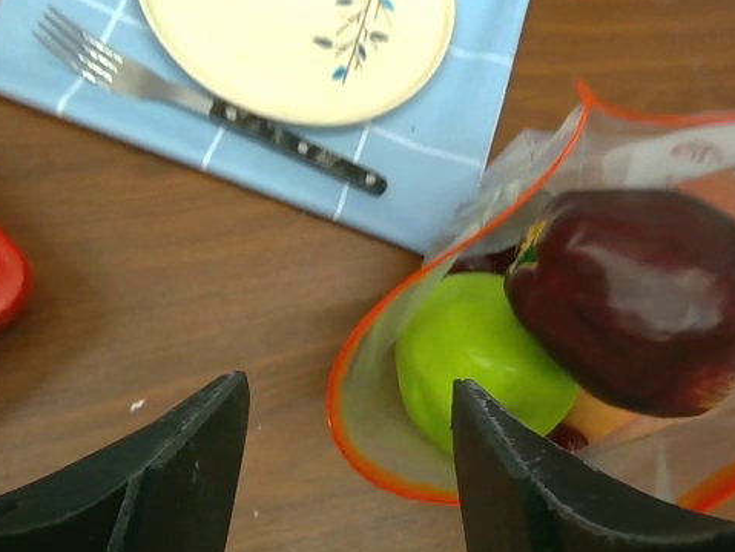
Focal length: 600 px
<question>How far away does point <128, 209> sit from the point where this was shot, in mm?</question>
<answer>345 mm</answer>
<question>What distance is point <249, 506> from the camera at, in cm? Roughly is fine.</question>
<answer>33 cm</answer>
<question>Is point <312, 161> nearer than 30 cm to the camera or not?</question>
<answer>No</answer>
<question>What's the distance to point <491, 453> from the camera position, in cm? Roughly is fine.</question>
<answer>10 cm</answer>
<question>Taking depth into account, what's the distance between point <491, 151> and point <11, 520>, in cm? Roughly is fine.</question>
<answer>39 cm</answer>
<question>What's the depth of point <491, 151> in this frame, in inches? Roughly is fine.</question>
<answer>16 in</answer>
